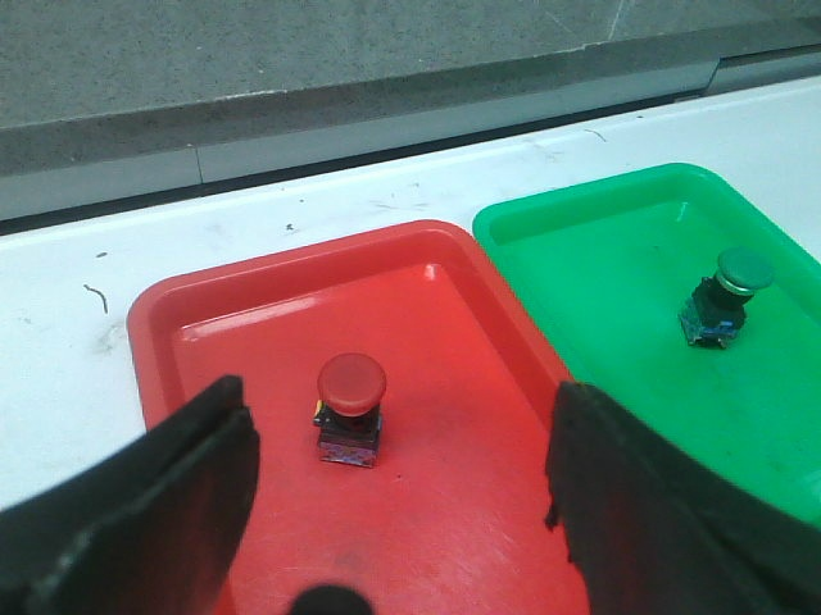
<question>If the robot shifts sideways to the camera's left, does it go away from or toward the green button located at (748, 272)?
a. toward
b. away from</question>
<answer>b</answer>
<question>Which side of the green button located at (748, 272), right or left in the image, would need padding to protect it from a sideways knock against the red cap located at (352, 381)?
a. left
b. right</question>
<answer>a</answer>
